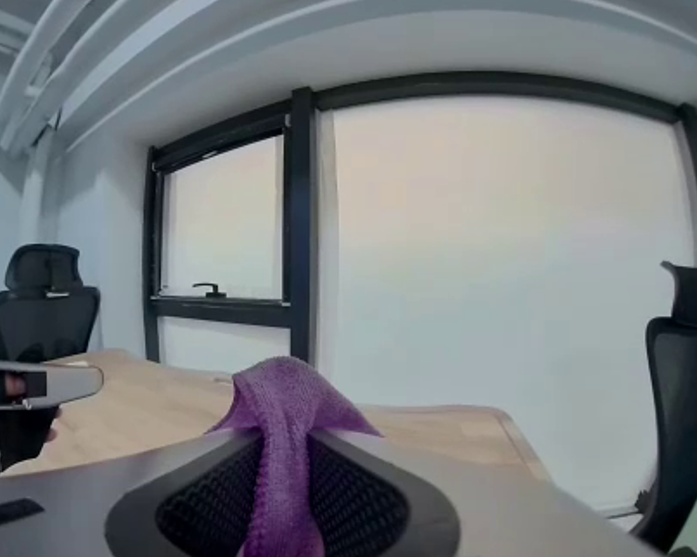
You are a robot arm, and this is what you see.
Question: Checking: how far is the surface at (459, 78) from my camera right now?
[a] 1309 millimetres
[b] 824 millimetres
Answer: [b]

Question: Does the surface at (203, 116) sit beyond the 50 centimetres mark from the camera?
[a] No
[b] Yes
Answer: [b]

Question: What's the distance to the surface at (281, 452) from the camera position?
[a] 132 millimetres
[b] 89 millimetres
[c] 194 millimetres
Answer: [b]

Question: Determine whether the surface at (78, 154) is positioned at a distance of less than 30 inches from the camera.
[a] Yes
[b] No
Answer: [b]

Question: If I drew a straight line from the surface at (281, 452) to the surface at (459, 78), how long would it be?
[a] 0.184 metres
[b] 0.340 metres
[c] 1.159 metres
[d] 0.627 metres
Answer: [c]

